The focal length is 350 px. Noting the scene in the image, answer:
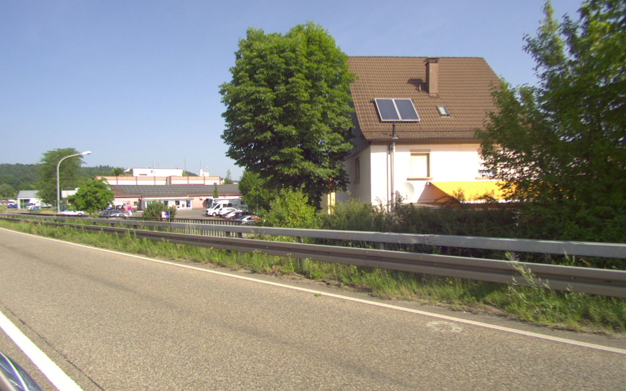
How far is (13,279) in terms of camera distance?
7847 millimetres

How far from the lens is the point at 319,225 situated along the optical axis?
352 inches

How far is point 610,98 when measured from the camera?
17.0 feet

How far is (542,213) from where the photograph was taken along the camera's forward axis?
20.1 ft

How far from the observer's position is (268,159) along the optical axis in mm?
17428

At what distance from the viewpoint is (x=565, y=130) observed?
19.2 ft

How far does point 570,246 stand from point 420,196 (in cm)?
1249

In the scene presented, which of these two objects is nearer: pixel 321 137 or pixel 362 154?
pixel 321 137

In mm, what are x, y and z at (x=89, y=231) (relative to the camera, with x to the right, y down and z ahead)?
(-10291, 1591, 15851)

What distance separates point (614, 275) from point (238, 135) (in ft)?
49.7

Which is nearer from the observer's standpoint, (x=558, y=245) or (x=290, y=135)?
(x=558, y=245)

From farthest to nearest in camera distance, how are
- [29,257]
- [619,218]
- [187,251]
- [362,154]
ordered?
[362,154] → [29,257] → [187,251] → [619,218]

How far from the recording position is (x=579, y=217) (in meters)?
5.81

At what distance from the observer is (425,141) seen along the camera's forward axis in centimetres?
1808

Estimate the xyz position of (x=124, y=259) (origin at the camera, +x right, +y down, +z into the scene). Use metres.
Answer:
(-5.98, 1.96, 10.99)

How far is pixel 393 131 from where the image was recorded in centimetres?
1900

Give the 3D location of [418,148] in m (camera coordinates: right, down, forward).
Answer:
(5.26, -2.29, 17.96)

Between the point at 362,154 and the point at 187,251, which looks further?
the point at 362,154

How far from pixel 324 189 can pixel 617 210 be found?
50.6ft

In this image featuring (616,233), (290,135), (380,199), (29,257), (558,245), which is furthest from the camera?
(380,199)

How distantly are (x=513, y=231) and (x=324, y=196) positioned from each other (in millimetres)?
13166

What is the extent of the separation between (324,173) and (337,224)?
10.7 metres

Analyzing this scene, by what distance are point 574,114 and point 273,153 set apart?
1342 centimetres
